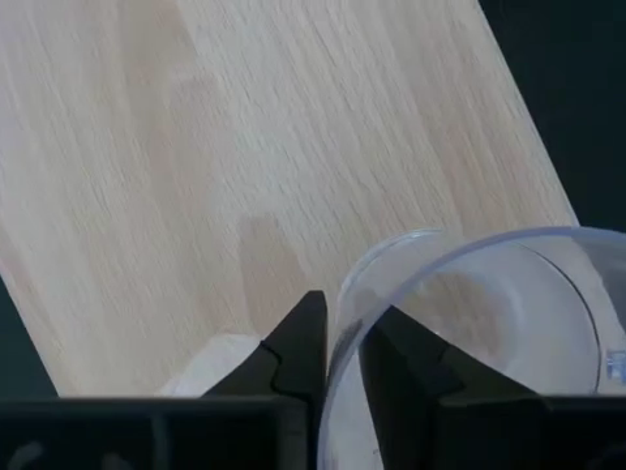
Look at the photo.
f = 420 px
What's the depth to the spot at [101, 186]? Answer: Depth: 6.1 inches.
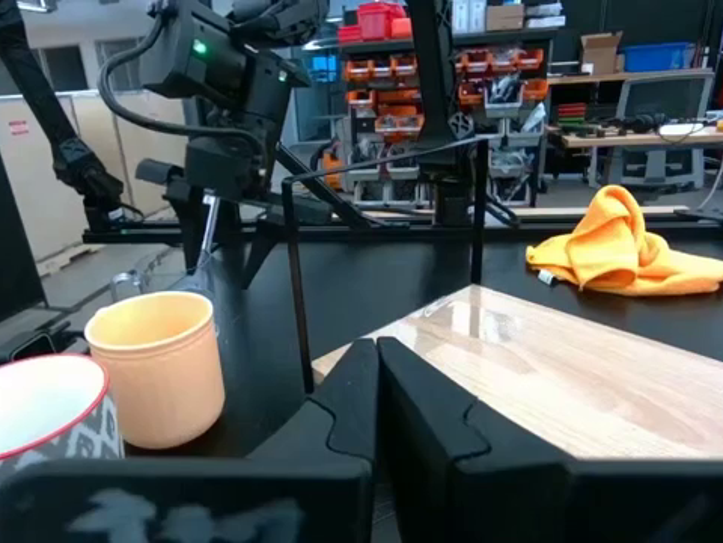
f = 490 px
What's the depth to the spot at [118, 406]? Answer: Depth: 12.2 inches.
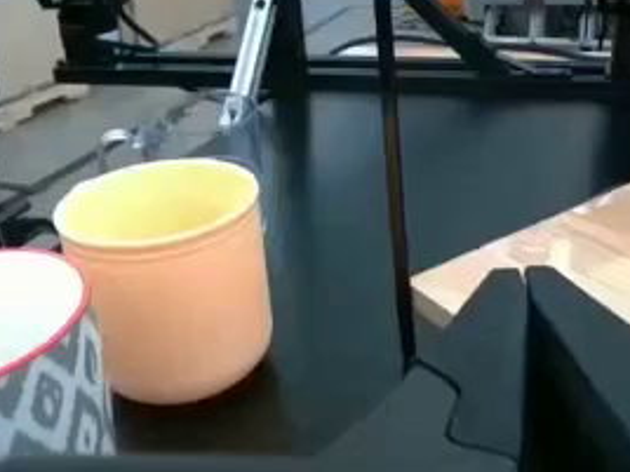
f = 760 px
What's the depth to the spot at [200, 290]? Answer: Depth: 13.2 inches.
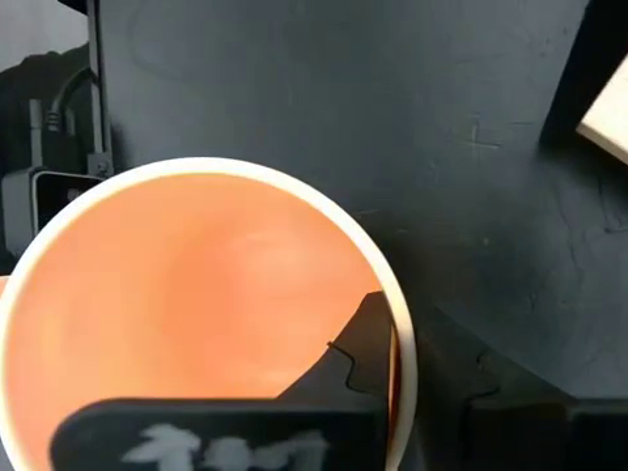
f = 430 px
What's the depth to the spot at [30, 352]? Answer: Depth: 3.9 inches.
